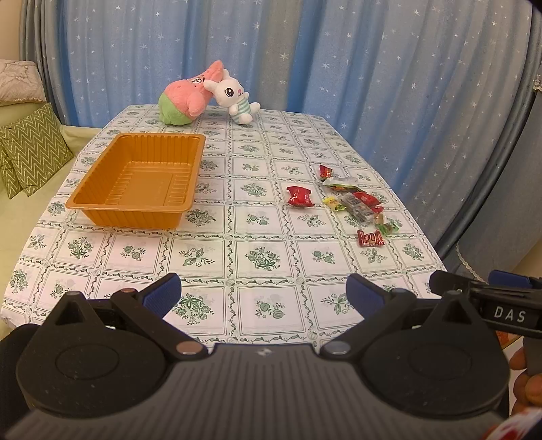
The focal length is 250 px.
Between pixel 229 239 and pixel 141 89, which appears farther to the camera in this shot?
pixel 141 89

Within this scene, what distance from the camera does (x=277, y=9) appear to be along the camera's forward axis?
2.290 ft

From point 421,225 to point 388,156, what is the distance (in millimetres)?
558

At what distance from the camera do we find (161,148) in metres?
0.529

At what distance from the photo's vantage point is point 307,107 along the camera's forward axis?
101.0 cm

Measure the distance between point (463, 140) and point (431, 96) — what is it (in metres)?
0.332

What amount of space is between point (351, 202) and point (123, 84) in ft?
3.832

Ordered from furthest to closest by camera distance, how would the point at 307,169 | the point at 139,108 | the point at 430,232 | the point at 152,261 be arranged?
the point at 430,232 > the point at 139,108 > the point at 307,169 > the point at 152,261

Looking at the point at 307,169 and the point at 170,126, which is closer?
the point at 307,169

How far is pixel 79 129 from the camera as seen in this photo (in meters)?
1.031

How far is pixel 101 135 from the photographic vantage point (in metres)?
0.609

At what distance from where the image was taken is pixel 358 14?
2.261 ft

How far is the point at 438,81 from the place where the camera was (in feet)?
2.628

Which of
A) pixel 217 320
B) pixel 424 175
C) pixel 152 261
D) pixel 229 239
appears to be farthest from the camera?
pixel 424 175

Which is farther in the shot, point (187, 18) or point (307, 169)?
point (187, 18)

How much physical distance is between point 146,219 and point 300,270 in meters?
0.251

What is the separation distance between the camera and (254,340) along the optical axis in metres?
0.284

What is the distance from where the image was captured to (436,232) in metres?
1.240

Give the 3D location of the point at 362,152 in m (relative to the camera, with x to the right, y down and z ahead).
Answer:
(0.463, -0.289, 1.099)

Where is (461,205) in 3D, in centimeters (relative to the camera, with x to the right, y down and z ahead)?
(107.6, -4.6, 106.7)

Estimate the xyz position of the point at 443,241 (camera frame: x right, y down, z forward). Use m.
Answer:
(1.076, 0.164, 1.227)

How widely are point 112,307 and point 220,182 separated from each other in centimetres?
45.6

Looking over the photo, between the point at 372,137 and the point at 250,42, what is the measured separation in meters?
0.680
